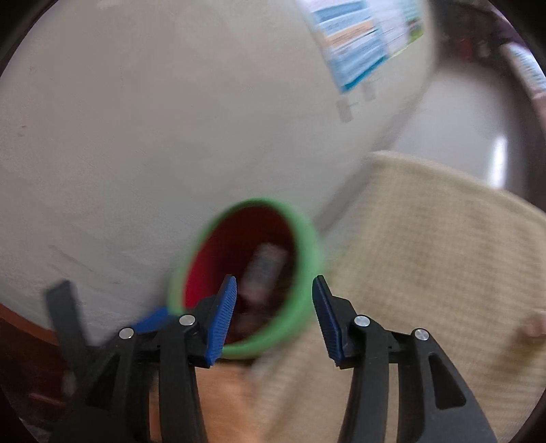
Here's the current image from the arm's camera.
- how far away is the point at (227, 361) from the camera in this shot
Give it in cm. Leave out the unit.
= 23.7
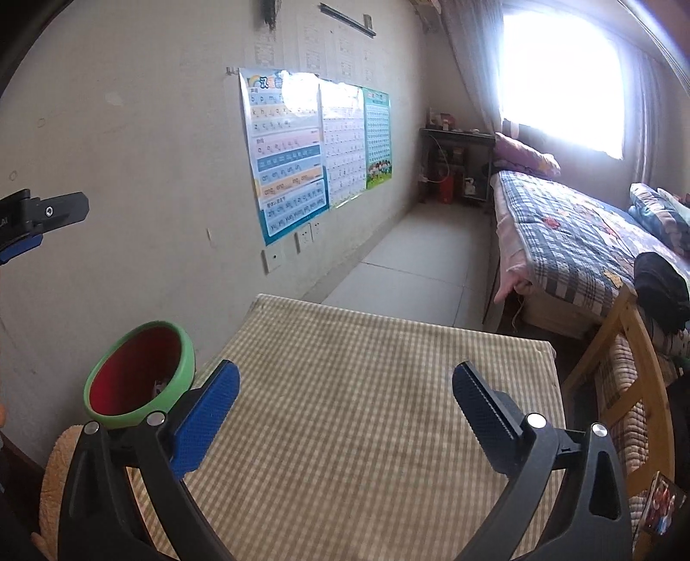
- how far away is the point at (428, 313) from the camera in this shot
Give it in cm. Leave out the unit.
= 113.3
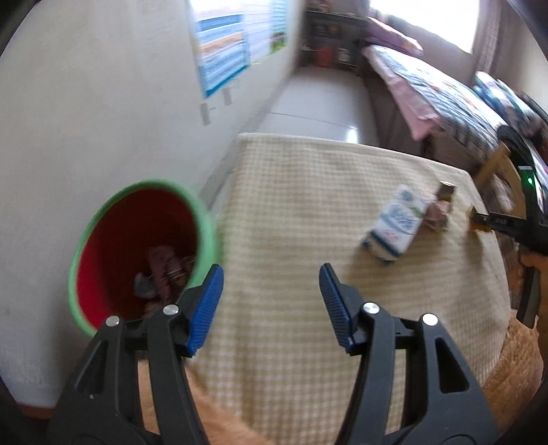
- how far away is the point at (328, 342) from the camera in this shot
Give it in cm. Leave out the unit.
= 19.1
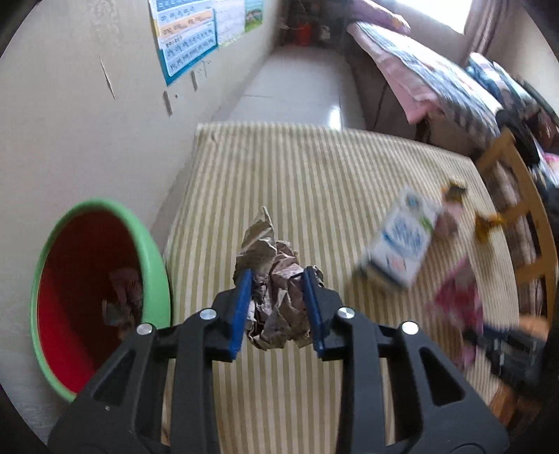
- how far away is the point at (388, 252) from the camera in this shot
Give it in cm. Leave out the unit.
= 17.5
